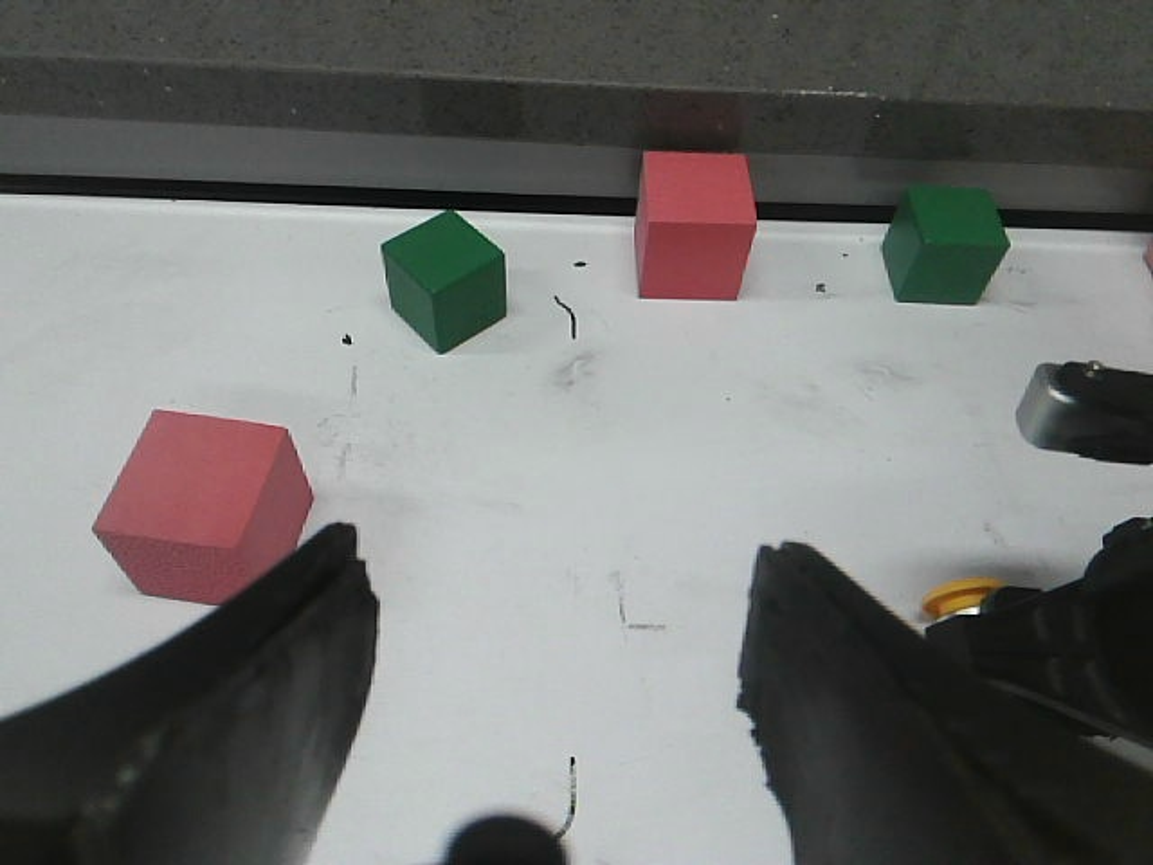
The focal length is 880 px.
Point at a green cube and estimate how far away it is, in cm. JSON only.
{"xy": [442, 265], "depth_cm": 45.6}
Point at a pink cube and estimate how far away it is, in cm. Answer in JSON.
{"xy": [209, 500], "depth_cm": 35.4}
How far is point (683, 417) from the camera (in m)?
0.464
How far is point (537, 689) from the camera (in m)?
0.373
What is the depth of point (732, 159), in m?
0.501
